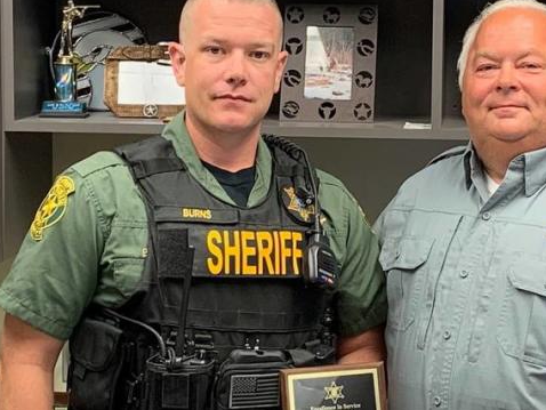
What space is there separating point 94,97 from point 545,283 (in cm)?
121

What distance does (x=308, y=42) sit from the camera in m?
2.30

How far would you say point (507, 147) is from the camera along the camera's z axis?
1788 mm

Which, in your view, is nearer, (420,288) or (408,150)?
(420,288)

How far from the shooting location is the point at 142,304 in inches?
68.9

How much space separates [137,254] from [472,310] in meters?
0.56

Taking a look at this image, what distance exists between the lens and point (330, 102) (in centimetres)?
226

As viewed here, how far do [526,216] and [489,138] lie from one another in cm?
15

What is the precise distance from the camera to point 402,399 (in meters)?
1.81

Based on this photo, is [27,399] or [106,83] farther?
[106,83]

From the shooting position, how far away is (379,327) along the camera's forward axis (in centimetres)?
195

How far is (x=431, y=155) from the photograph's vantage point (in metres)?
2.52

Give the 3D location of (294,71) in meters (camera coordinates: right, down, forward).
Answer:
(0.05, -0.29, 2.27)

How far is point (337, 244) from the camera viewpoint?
1872 millimetres

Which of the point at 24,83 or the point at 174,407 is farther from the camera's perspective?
the point at 24,83

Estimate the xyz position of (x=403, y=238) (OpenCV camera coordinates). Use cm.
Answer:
(24, 6, 190)

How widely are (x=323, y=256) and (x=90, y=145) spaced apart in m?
1.02

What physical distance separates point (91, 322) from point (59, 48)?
0.87 m

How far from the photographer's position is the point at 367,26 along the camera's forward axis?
232 cm

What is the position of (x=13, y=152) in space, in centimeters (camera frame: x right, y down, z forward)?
(-55, -11, 227)

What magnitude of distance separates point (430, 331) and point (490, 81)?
1.47 ft
